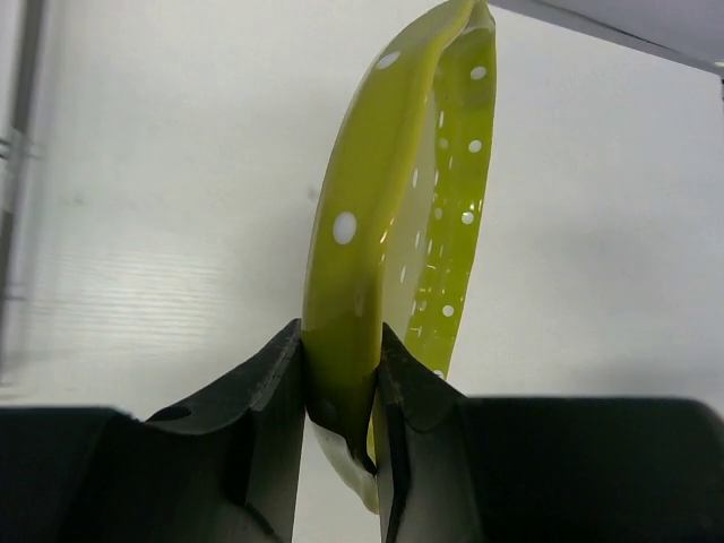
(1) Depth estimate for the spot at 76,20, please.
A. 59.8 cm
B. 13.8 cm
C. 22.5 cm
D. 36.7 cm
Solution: D. 36.7 cm
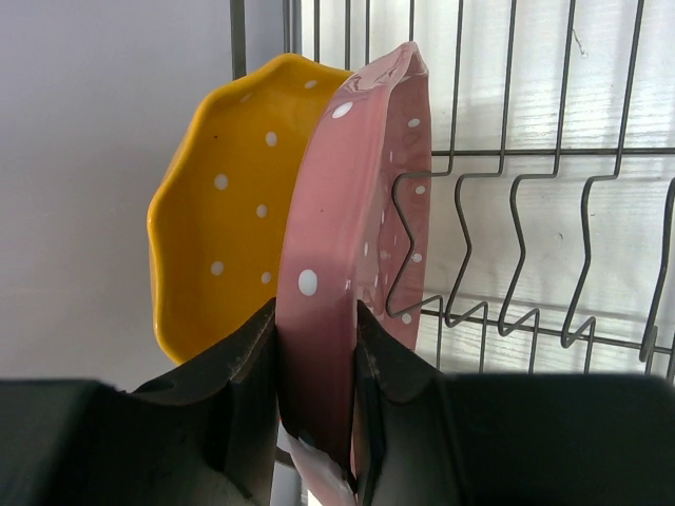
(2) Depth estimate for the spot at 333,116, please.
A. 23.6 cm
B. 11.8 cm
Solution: B. 11.8 cm
